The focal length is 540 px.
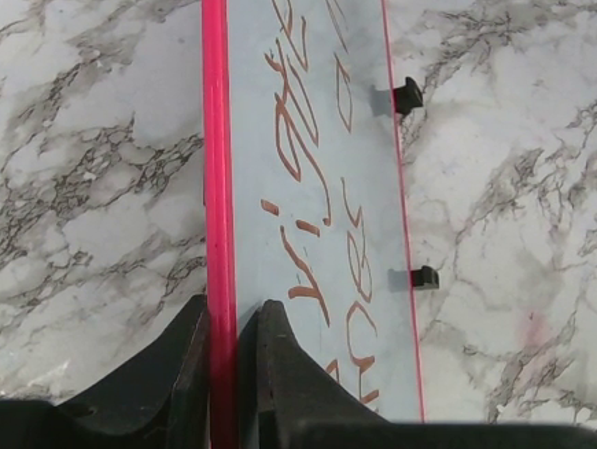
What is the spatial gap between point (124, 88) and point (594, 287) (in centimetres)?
43.1

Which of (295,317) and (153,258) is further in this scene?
(153,258)

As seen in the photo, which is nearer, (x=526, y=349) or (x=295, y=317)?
(x=295, y=317)

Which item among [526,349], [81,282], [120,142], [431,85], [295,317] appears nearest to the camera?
[295,317]

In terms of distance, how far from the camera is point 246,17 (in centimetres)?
16.3

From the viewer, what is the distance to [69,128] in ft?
1.205

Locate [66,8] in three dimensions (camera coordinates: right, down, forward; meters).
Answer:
(-0.171, -0.159, 0.388)

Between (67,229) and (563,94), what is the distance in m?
0.465

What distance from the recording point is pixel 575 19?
0.568 m

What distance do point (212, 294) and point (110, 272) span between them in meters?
0.250

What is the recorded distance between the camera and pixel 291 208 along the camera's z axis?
7.23 inches

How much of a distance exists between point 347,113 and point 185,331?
0.644ft

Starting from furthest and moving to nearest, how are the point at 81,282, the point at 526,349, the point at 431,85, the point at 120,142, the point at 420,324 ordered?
1. the point at 431,85
2. the point at 526,349
3. the point at 420,324
4. the point at 120,142
5. the point at 81,282

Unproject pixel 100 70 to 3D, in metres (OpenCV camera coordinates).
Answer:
(-0.144, -0.112, 0.385)

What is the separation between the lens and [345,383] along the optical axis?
216 millimetres

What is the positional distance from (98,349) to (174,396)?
0.285 metres

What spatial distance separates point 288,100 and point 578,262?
397 mm

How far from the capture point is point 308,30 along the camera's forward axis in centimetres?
23.2

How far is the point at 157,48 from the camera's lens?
405mm

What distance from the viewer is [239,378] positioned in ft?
0.405

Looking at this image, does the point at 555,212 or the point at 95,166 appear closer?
the point at 95,166

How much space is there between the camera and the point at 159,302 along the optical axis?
35.9 cm

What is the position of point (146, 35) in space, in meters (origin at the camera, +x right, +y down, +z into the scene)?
(-0.116, -0.143, 0.404)
